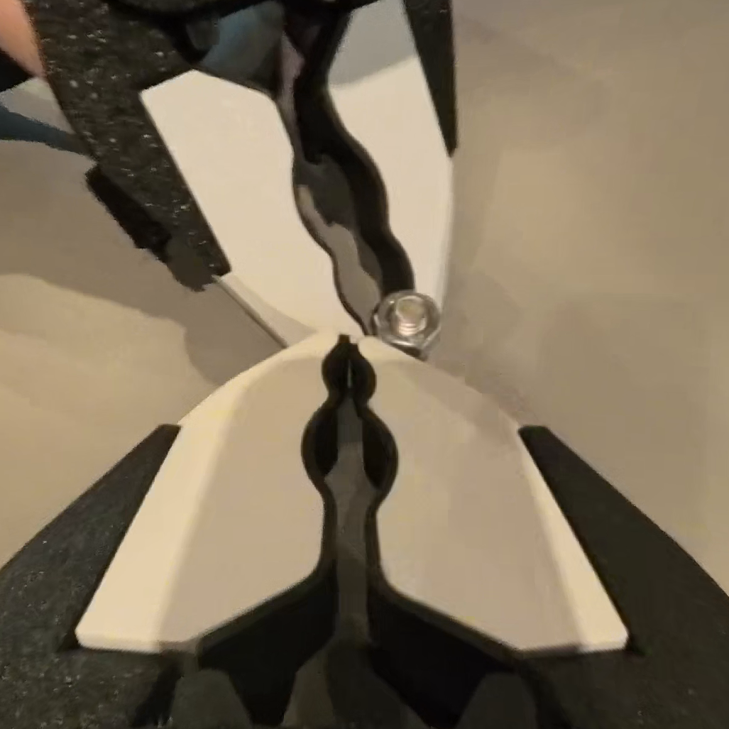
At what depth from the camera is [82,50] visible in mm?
112

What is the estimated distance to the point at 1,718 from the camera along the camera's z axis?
0.177ft

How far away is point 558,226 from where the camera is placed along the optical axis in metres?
0.210

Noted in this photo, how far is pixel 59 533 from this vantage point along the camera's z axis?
7.4 cm

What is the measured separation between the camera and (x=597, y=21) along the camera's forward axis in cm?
27.1

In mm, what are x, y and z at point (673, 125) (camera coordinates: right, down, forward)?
(125, -96, 240)

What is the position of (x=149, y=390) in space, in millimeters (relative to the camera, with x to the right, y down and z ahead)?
(-64, 8, 168)

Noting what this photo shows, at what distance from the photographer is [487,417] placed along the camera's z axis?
0.097 meters

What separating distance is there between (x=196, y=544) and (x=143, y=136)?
88mm

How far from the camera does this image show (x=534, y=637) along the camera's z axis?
63 millimetres

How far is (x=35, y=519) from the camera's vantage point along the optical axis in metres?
0.148

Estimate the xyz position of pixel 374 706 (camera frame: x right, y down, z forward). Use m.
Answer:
(0.002, 0.082, 0.133)

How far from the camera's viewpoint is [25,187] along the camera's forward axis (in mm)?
202

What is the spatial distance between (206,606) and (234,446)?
0.029 metres
